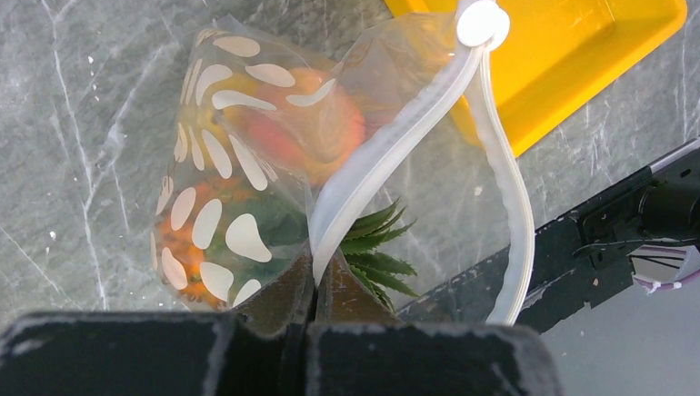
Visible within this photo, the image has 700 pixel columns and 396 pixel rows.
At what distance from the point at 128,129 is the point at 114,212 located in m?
0.070

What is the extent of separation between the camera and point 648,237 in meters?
0.461

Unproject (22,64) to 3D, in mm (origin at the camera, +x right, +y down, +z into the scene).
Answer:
(-250, -102, 290)

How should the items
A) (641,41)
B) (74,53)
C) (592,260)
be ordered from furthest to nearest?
(592,260), (641,41), (74,53)

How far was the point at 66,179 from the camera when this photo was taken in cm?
30.7

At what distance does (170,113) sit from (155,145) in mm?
30

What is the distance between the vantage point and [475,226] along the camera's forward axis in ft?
1.362

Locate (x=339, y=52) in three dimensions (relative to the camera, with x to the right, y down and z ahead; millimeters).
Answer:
(-10, -132, 355)

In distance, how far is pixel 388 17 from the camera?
1.191 ft

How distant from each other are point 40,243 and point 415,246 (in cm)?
32.9

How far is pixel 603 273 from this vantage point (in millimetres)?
465

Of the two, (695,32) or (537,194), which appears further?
(695,32)

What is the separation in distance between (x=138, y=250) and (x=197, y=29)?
192 mm

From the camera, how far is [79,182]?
12.19 inches

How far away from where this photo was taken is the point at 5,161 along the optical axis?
29.4 centimetres

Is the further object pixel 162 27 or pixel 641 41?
pixel 641 41

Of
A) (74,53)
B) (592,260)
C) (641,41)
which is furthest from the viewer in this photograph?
(592,260)

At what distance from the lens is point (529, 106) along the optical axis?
38.3cm

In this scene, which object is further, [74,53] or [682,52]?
[682,52]

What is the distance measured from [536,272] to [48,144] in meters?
0.485

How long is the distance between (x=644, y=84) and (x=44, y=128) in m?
0.603

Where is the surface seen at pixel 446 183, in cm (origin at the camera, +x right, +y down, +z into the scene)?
(9.8, -1.4, 40.0)

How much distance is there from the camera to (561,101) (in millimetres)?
360
